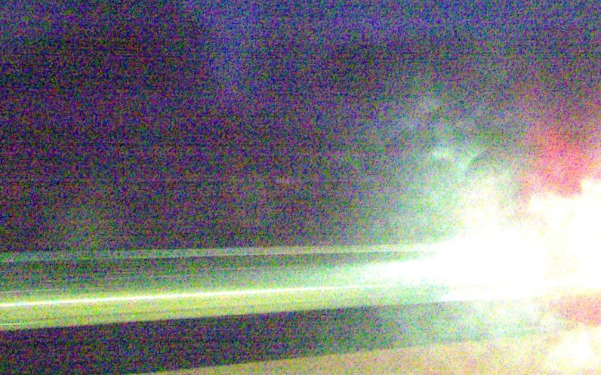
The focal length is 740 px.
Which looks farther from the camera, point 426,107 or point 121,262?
point 426,107

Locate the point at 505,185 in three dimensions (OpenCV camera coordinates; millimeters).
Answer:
(12300, -118, 43365)

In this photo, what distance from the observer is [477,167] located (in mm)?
43305

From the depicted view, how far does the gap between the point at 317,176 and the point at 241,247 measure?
10776mm

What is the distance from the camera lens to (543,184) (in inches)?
1750

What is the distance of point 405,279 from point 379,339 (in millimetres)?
15023

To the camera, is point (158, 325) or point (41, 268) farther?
point (41, 268)

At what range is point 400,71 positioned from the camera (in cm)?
4408

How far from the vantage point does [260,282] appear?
18.7 metres

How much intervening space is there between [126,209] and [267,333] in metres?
29.9

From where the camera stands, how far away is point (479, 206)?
39.8 m

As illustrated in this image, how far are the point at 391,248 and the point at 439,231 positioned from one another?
18.5 ft

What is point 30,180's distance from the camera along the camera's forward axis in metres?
33.5

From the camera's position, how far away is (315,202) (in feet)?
122

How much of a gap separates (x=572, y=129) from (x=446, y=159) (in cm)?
1051

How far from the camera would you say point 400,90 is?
146 feet

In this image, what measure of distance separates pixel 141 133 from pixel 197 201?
3772 millimetres

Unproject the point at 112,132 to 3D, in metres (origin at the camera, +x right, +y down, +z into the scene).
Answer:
(-9.98, -2.89, 43.14)

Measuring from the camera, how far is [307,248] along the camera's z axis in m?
31.1

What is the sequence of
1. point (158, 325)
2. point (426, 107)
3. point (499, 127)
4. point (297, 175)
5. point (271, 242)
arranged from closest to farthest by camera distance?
point (158, 325) → point (271, 242) → point (297, 175) → point (426, 107) → point (499, 127)

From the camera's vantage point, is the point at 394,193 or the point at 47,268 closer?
the point at 47,268

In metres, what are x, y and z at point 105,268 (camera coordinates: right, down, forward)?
(-6.75, 2.78, 28.23)

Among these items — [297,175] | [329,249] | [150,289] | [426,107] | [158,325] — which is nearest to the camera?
[158,325]
